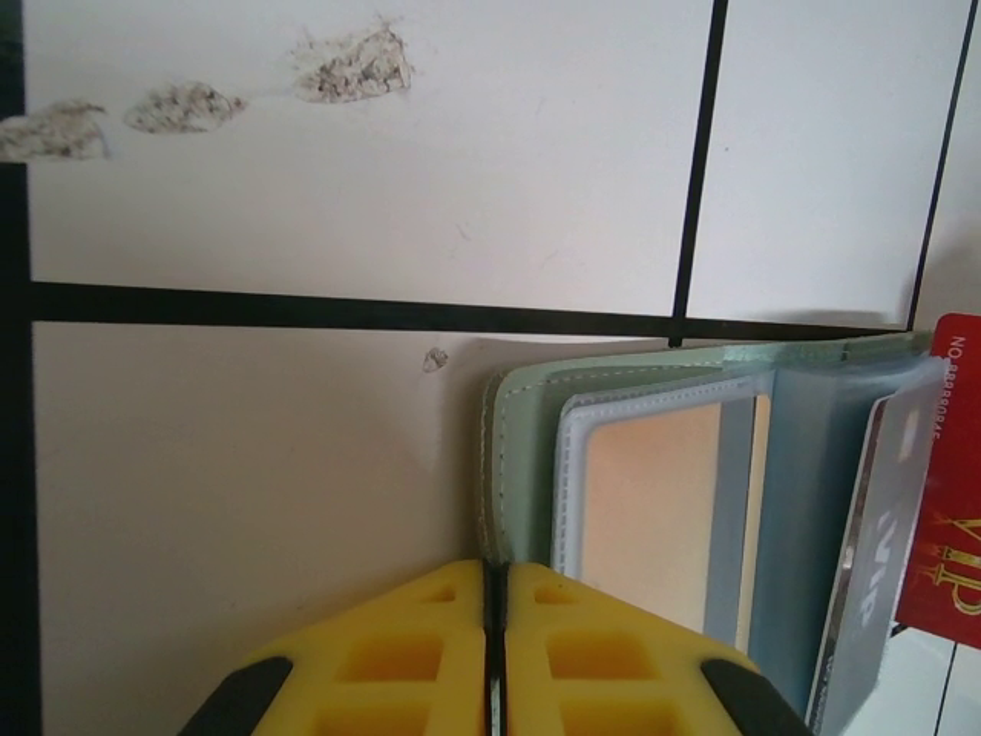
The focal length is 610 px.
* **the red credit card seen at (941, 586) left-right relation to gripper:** right
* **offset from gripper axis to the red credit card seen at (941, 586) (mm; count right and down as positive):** 119, 50
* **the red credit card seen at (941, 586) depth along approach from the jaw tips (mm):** 50
